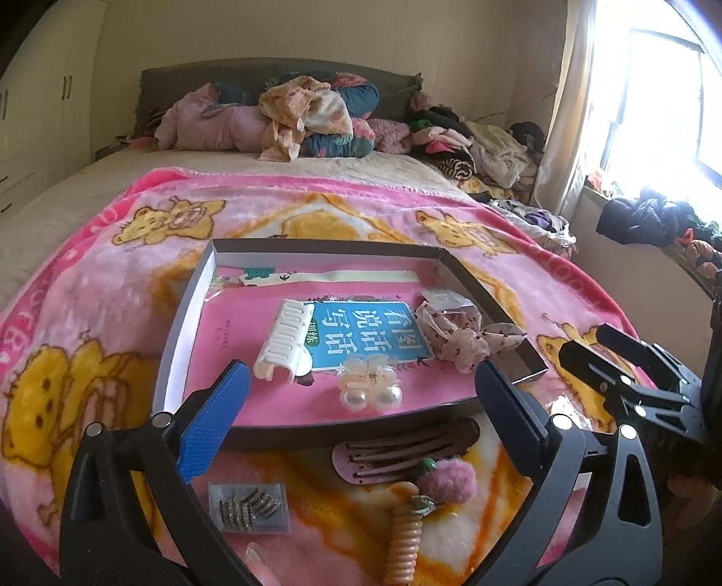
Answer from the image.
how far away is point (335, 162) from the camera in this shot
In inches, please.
39.6

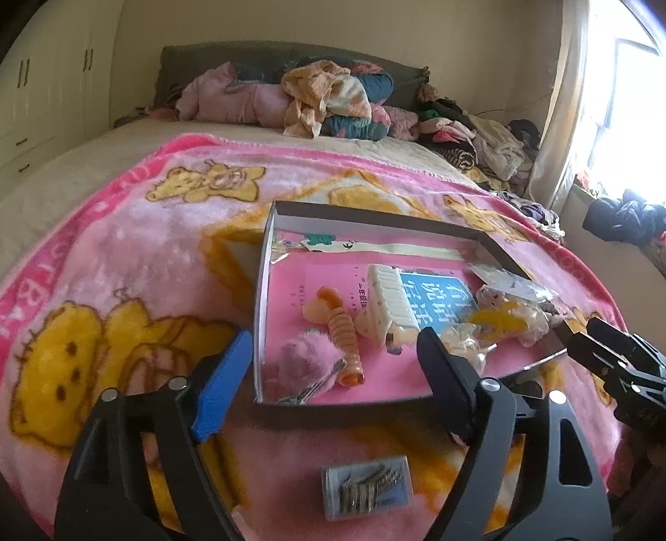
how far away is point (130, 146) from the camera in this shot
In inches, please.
24.1

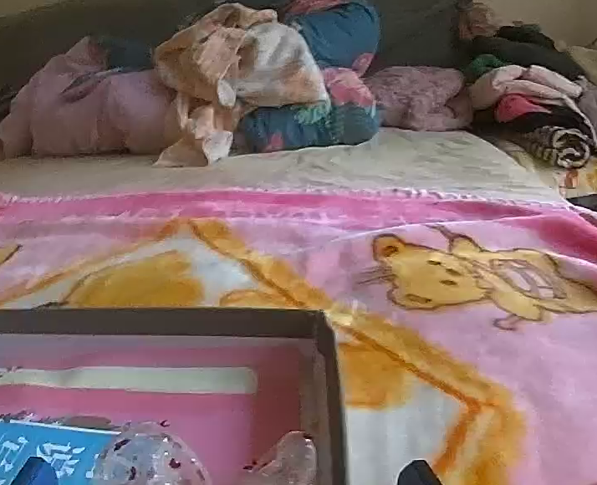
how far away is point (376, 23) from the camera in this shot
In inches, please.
51.9

